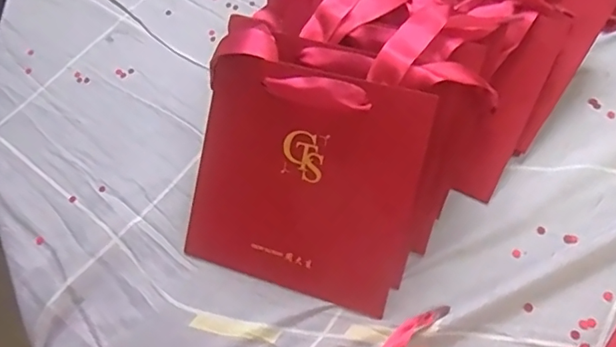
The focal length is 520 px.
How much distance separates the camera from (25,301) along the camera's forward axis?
344mm

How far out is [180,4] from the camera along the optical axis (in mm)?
495

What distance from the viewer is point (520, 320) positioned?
1.018ft

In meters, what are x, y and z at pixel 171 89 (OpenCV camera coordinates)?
(-0.119, -0.073, 0.447)

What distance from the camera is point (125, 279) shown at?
1.142 feet

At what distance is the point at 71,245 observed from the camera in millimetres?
361

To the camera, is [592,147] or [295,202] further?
[592,147]

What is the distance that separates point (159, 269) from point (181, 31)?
231mm

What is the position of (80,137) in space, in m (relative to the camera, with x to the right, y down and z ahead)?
(-0.184, -0.029, 0.417)

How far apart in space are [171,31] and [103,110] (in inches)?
4.04

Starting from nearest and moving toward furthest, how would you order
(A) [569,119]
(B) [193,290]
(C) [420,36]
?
(C) [420,36], (B) [193,290], (A) [569,119]

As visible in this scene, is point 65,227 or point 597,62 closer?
point 65,227

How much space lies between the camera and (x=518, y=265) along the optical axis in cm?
33.1

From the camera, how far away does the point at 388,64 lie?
0.980ft

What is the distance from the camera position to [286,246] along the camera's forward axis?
327 millimetres

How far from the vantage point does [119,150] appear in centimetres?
41.4

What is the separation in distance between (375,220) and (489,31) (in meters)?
0.148

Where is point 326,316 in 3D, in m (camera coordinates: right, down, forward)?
(0.011, 0.089, 0.323)

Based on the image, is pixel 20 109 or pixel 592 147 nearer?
pixel 592 147

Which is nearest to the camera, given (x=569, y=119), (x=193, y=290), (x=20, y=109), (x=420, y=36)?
(x=420, y=36)

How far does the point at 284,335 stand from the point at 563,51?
0.281 m

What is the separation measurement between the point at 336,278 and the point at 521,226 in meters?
0.128

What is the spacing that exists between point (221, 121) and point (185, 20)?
19.6cm
